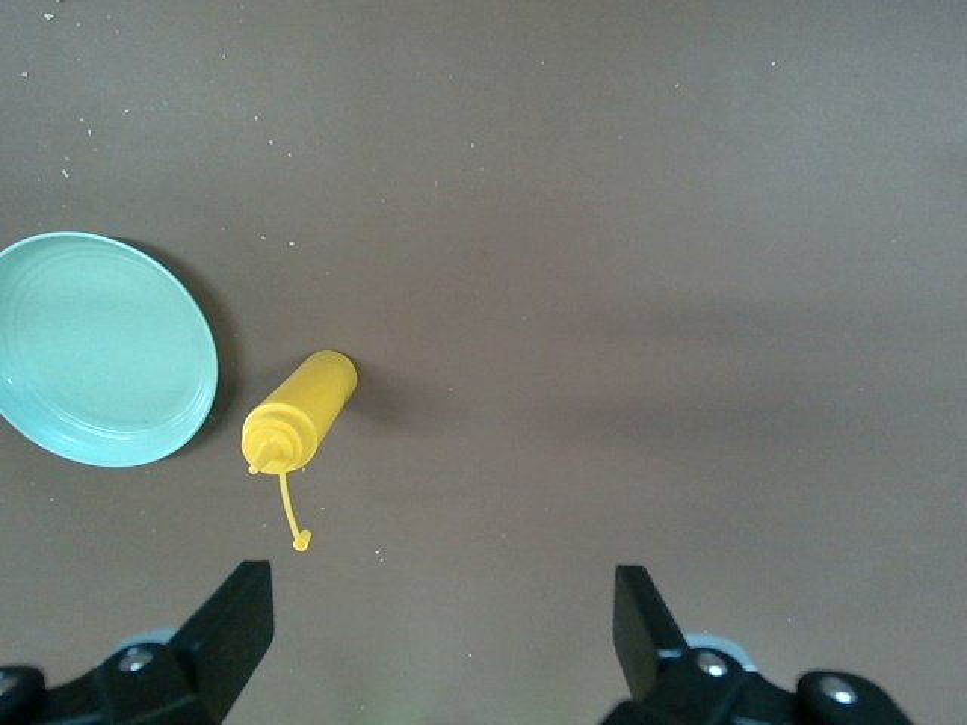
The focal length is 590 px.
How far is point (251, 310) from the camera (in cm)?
48.5
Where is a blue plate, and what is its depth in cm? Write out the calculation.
Pixel: (109, 361)
Endpoints: (108, 239), (108, 465)
Size in pixels = 465 - 239 = 226 px
Actual size ≈ 19.5 cm
Depth = focal length * actual size / size in pixels = 590 * 19.5 / 226 = 50.9 cm
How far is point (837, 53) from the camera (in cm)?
43.4
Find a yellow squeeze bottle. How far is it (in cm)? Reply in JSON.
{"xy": [287, 426], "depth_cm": 36.3}
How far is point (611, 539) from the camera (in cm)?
55.3
